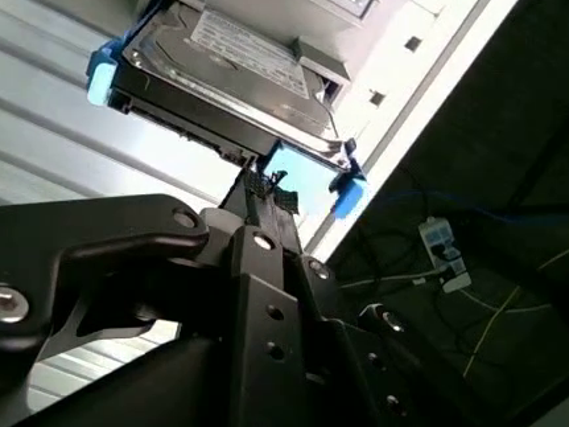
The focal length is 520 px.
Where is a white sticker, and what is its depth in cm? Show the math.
Location: (217, 32)
Edges: (198, 24), (304, 78)
Span in the image = √((304 − 198)² + (78 − 24)²) = 119 px
True span ≈ 6.1 cm
Depth = focal length × true span ÷ span in the image = 520 × 6.1 ÷ 119 = 26.7 cm
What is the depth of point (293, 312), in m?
0.098
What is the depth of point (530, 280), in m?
1.333
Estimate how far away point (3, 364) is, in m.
0.068
